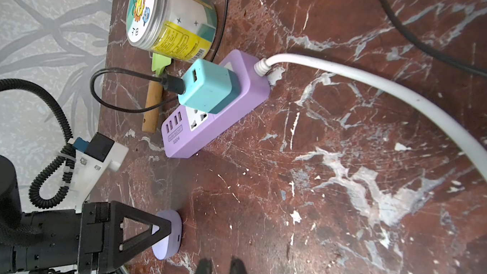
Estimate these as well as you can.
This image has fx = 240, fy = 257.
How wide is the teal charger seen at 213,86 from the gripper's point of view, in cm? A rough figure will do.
It's about 5 cm across.
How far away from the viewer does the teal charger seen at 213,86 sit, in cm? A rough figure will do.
Depth: 21 cm.
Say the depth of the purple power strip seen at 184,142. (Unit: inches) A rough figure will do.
It's roughly 12 in from the lens.
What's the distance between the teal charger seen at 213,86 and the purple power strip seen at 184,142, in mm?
Roughly 104 mm.
